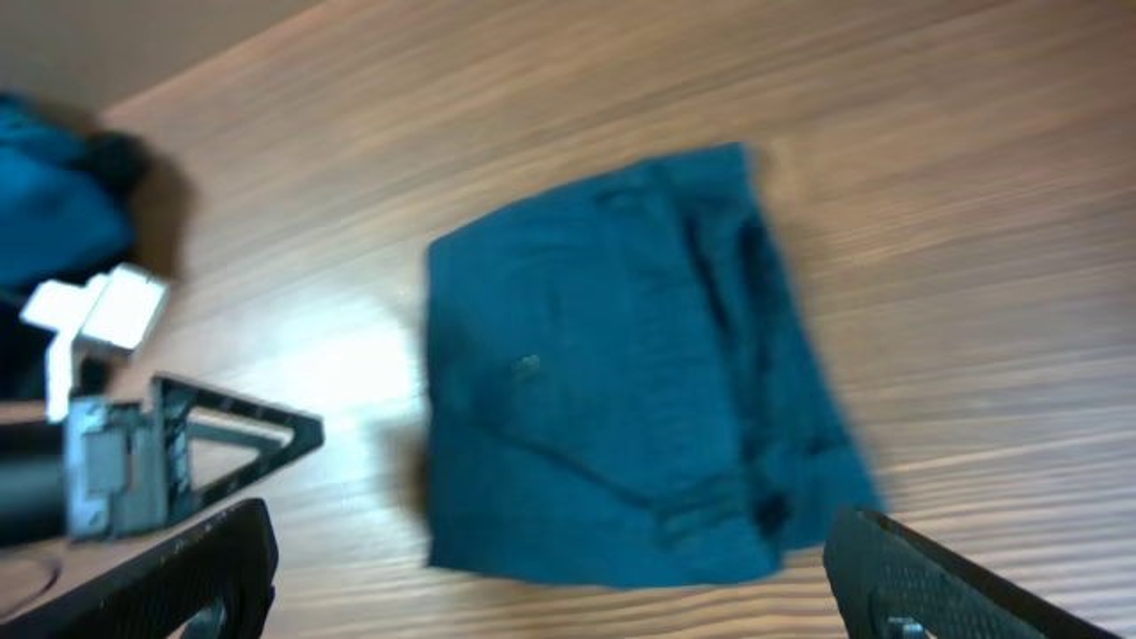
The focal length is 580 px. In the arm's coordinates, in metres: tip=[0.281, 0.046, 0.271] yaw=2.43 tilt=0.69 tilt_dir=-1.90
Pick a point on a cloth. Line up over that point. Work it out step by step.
Cloth: at (645, 460)
Going straight down, the gripper lands at: (693, 466)
Error right in the image ~ -0.027 m
Error up in the image ~ 0.003 m
Image right, in the arm's axes = (cos(yaw), sin(yaw)) = (cos(2.43), sin(2.43)) = (-0.757, 0.653)
Image up, in the arm's axes = (-sin(yaw), cos(yaw)) = (-0.653, -0.757)
Move = error right * image right + error up * image up = -0.027 * (-0.757, 0.653) + 0.003 * (-0.653, -0.757) = (0.018, -0.020) m
Goal = tip + move = (0.281, 0.046) + (0.018, -0.020) = (0.299, 0.026) m
Length of the move = sqrt(0.018**2 + (-0.020)**2) = 0.027 m
Lined up before moving (within 0.02 m)? 0.027 >= 0.02, so no
